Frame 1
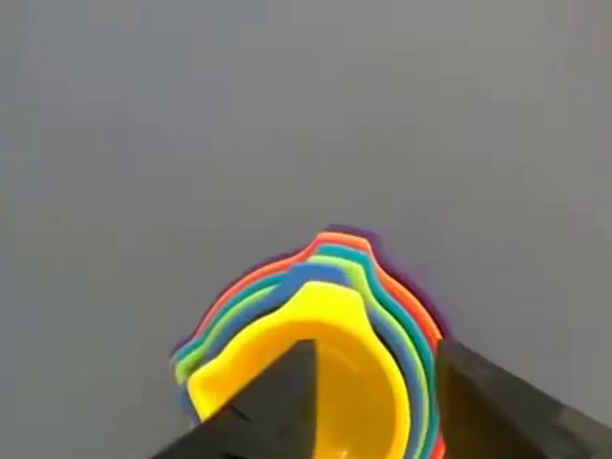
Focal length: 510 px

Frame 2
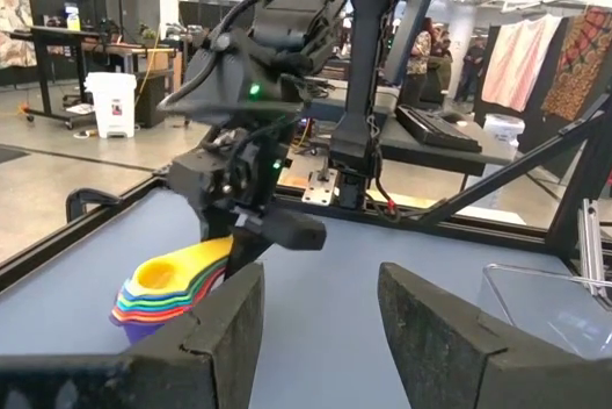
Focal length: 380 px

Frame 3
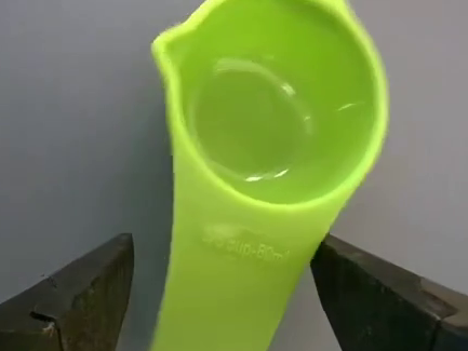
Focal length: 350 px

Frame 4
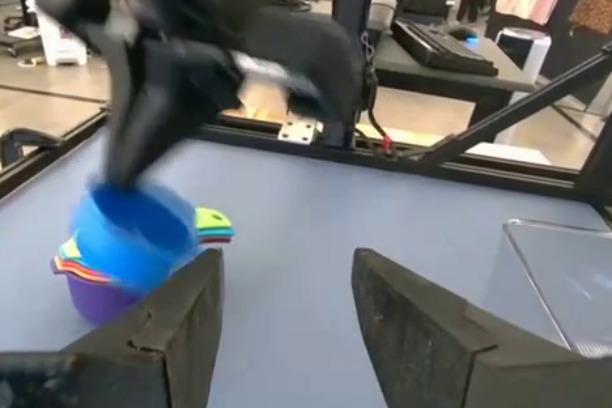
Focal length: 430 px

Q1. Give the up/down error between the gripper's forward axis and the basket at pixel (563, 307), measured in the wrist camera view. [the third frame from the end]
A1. 7.5 in down

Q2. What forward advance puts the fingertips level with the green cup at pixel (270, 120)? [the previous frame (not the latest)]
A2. 1.2 in

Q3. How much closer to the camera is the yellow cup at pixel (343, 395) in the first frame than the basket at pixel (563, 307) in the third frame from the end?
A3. 10.7 in

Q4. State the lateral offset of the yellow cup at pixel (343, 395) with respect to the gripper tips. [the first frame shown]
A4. 0.3 in to the left

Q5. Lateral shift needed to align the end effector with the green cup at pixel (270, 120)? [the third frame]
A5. 0.6 in to the right

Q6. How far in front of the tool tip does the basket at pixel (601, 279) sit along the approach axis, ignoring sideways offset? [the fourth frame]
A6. 9.6 in

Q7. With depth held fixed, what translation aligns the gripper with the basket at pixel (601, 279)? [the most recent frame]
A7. 12.4 in to the right; 6.0 in down

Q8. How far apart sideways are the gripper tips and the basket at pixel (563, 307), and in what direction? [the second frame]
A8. 11.9 in to the right

